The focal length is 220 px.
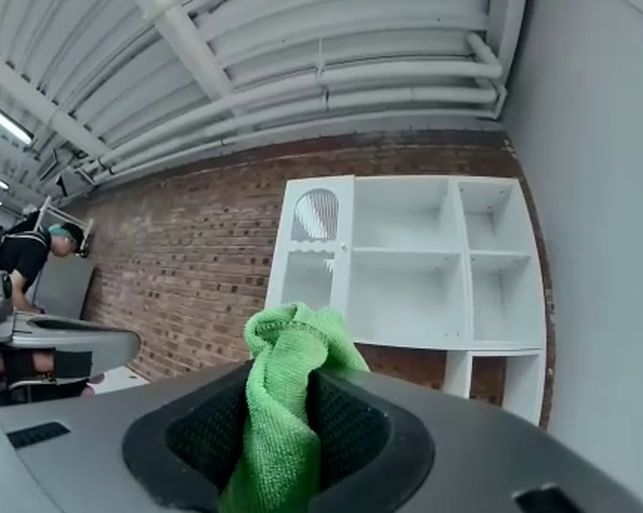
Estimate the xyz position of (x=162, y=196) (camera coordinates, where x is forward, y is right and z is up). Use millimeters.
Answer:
(1695, -1430, 557)

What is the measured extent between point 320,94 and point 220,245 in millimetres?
1155

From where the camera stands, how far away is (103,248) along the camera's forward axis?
1.711 m

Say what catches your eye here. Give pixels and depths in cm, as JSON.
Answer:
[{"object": "cloth", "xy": [275, 442], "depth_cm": 8.0}]

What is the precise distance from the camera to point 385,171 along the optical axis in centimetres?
128.3

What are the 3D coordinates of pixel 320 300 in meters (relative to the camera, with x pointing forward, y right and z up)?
(0.791, -0.004, -0.155)

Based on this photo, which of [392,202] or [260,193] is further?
[260,193]

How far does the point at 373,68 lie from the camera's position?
97.6 centimetres

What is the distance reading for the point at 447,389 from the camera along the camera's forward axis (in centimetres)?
75.5

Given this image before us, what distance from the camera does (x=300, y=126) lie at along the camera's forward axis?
139.7 centimetres

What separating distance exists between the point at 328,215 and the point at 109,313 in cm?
202.0

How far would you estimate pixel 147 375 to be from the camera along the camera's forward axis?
3.710 feet

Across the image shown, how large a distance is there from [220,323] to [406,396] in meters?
1.296

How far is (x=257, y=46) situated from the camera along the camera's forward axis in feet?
3.648

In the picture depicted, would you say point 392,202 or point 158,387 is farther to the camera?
point 392,202

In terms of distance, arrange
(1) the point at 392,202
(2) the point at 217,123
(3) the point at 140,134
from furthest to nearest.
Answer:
(3) the point at 140,134 > (2) the point at 217,123 > (1) the point at 392,202

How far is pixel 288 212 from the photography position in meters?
0.937

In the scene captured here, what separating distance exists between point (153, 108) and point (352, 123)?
182.9 cm
